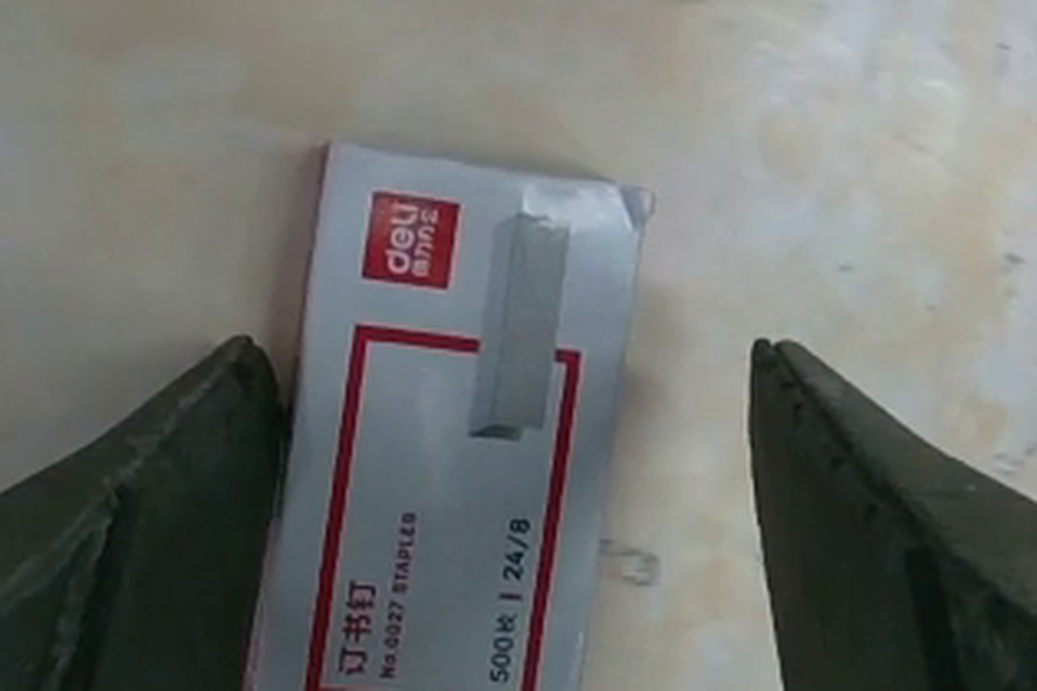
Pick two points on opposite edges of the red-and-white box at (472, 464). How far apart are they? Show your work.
True span ≈ 3.8 cm
Endpoints: (295, 439), (604, 484)
Apparent span = √((604 - 295)² + (484 - 439)²) = 312 px
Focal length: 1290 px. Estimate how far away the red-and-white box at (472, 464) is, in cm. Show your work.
Distance = focal length · true span / apparent span = 1290 · 3.8 / 312 = 15.7 cm
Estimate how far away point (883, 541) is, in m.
0.093
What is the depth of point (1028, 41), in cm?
17.9
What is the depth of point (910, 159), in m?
0.175
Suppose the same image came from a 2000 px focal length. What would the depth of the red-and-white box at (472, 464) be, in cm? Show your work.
Distance = focal length · true span / apparent span = 2000 · 3.8 / 312 = 24.4 cm
